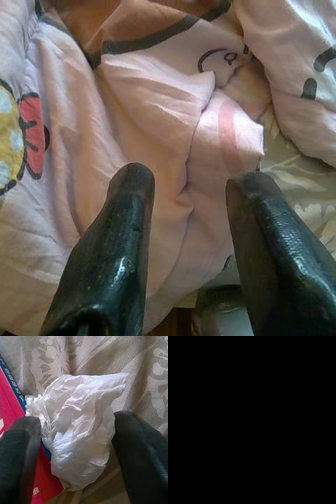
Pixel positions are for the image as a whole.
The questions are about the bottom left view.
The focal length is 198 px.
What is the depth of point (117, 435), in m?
0.104
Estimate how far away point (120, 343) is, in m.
0.126
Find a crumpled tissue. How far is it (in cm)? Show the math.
Pixel: (77, 423)
Edge pixels: (76, 375), (80, 489)
Size in the image = √((80 - 76)² + (489 - 375)²) = 114 px
Actual size ≈ 5.8 cm
Depth = focal length × actual size / size in the image = 198 × 5.8 / 114 = 10.1 cm
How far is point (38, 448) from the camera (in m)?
0.102
